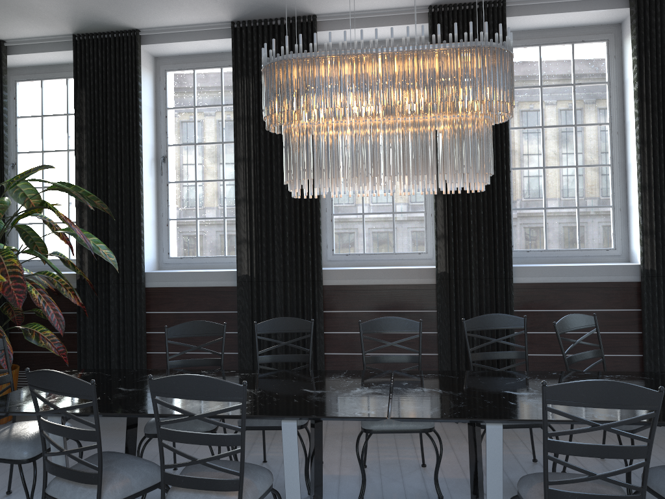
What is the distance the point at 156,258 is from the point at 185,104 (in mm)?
1453

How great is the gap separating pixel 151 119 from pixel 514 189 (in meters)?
3.30

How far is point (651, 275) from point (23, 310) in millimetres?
5254

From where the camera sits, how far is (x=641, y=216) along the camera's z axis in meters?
4.34

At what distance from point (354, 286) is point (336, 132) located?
2.15 m

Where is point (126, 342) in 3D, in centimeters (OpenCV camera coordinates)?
(-176, 99, 493)

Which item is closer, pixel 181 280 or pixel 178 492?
pixel 178 492

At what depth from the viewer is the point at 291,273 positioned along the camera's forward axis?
4.76m

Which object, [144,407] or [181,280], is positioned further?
[181,280]

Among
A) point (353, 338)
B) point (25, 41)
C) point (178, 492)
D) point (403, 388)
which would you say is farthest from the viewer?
point (25, 41)

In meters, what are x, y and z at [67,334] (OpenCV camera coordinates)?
(-2.35, 0.96, 5.09)

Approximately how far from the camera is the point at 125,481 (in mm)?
2498

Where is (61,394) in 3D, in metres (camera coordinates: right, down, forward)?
(-1.11, 0.69, 2.35)

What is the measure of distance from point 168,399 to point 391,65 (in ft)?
6.36

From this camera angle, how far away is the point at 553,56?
4.88 metres

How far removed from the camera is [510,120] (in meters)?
4.93

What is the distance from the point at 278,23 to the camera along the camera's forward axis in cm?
478

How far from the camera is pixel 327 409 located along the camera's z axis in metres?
2.59

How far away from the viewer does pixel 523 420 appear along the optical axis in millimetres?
2387

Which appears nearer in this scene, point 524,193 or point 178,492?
point 178,492

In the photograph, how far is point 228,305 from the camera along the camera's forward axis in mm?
4884

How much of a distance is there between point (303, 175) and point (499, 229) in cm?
225

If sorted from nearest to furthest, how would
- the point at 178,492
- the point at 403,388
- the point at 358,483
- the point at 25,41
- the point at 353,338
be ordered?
1. the point at 178,492
2. the point at 403,388
3. the point at 358,483
4. the point at 353,338
5. the point at 25,41
